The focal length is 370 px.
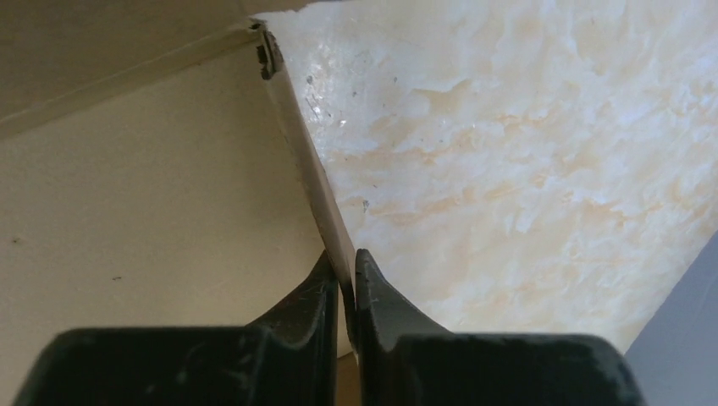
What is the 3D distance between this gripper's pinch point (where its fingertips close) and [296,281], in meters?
0.046

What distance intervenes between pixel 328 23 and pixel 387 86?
0.113 ft

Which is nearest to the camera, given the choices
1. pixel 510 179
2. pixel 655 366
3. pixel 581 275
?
pixel 510 179

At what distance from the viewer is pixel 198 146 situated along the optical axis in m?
0.138

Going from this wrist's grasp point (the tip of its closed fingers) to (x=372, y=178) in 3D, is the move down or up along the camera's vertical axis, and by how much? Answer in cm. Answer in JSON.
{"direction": "up", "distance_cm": 3.3}

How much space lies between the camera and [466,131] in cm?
17.5

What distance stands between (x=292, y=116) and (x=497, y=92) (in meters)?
0.096

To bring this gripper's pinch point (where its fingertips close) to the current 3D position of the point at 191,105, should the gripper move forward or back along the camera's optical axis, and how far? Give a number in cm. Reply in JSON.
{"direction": "back", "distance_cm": 1.8}

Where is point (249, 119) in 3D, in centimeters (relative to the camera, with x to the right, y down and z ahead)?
(-4.2, -3.3, 13.8)

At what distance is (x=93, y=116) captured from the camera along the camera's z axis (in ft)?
0.403

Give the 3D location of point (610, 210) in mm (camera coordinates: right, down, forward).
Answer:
(166, 3, 240)

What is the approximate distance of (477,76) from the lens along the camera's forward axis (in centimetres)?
16.3

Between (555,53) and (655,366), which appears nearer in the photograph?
(555,53)

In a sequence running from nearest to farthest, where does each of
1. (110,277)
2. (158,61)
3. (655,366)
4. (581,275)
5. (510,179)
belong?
(158,61)
(110,277)
(510,179)
(581,275)
(655,366)

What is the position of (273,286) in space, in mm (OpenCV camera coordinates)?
(-42, 39, 179)

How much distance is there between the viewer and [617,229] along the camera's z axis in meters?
0.253

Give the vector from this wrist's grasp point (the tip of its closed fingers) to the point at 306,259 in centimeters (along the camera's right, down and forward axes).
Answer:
(-2.2, 0.5, 2.8)

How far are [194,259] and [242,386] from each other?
0.462ft

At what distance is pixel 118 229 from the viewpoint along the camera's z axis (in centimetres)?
14.3

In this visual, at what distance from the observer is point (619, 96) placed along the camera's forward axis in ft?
0.639

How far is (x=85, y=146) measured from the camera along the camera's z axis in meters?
0.126

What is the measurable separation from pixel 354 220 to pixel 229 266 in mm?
61

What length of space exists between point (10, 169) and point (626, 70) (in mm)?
271

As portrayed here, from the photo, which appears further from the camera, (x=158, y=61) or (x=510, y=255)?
(x=510, y=255)

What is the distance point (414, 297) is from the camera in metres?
0.219

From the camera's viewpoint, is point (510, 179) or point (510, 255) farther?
point (510, 255)

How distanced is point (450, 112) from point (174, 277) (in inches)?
5.67
